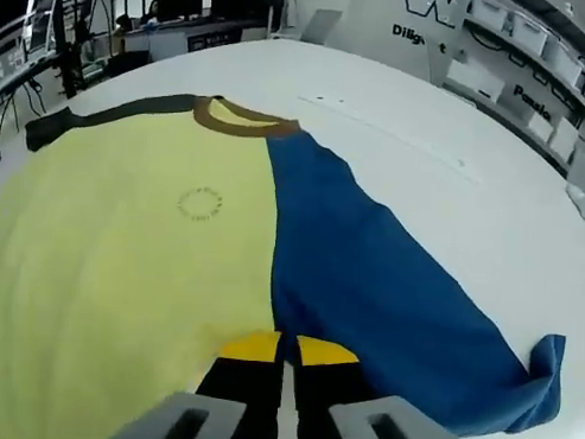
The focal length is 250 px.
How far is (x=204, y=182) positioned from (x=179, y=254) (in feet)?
0.225

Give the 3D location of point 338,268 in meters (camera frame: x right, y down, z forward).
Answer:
(0.029, 0.030, 0.150)

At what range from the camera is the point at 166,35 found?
1.438 metres

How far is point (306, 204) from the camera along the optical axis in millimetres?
184

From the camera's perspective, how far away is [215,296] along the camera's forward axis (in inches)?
4.99

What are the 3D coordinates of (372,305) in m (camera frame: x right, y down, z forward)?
(0.047, 0.050, 0.136)

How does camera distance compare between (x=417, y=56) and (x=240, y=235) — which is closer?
(x=240, y=235)

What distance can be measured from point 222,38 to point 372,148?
2.132 m

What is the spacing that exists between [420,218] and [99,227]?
25.9 cm

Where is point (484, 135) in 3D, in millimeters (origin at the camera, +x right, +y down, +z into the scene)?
(441, -190, 423)

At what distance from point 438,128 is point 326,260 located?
1.191ft

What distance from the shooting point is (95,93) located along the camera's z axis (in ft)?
1.116

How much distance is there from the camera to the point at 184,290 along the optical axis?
0.414 ft

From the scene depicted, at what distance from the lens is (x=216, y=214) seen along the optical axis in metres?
0.166

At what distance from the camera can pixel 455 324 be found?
132 millimetres

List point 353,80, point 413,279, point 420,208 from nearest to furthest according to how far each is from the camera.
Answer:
point 413,279, point 420,208, point 353,80

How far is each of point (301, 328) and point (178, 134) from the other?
0.219 metres

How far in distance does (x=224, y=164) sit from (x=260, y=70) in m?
0.337

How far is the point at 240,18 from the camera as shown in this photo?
1.764 m

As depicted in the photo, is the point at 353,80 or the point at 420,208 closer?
the point at 420,208

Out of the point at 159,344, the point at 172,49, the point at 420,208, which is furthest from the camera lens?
the point at 172,49

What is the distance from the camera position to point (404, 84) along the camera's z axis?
1.789 feet

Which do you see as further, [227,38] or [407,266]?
[227,38]
